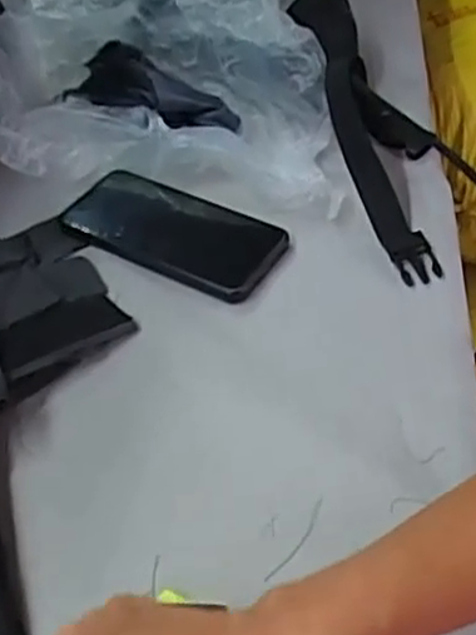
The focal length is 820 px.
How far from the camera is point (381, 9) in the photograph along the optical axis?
0.775 meters

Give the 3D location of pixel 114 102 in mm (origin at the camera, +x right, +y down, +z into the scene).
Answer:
(-100, -175, 667)

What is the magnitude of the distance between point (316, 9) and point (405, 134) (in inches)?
4.90

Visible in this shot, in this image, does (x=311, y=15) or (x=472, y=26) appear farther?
(x=472, y=26)

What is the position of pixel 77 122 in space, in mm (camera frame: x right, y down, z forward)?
(-127, -154, 652)

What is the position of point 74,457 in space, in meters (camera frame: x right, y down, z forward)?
(-0.095, 0.081, 0.490)

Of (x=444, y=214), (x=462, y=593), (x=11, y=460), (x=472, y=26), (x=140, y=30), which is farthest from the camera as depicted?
(x=472, y=26)

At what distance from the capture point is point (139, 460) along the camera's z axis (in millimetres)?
487

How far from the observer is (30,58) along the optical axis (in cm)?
70.2

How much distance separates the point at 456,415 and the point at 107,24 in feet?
1.387

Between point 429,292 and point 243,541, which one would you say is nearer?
point 243,541

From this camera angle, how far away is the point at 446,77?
2.864 feet

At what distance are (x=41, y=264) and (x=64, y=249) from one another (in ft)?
0.069

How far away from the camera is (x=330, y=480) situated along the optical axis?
0.478 meters

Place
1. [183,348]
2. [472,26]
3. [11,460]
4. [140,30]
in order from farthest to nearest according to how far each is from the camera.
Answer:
[472,26], [140,30], [183,348], [11,460]

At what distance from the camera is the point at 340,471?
482 millimetres

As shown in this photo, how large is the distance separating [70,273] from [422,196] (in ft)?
0.865

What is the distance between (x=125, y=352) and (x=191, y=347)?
0.138 ft

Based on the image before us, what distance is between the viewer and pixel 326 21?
0.658 metres

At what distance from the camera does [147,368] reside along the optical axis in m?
0.535

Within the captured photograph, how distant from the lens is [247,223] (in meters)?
0.618

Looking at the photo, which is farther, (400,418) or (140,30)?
(140,30)

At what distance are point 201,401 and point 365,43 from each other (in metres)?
0.400
